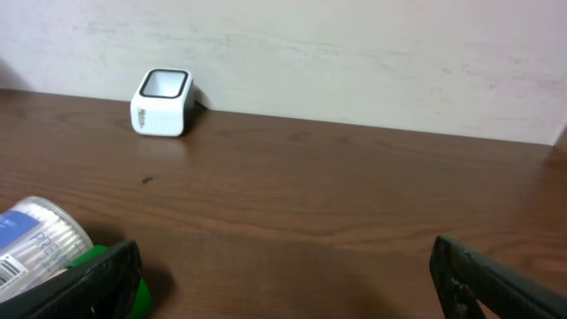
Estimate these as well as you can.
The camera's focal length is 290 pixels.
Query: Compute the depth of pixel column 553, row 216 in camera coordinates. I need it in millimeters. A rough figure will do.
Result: approximately 397 mm
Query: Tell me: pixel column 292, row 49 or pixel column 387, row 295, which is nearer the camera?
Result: pixel column 387, row 295
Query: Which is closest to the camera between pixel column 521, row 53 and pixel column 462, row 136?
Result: pixel column 521, row 53
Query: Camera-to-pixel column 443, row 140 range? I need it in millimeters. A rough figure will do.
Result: approximately 584 mm
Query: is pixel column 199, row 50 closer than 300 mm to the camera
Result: no
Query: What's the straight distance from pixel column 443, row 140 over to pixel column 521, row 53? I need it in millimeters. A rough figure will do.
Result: approximately 197 mm
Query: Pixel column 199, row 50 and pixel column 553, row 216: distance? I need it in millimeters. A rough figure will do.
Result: approximately 631 mm
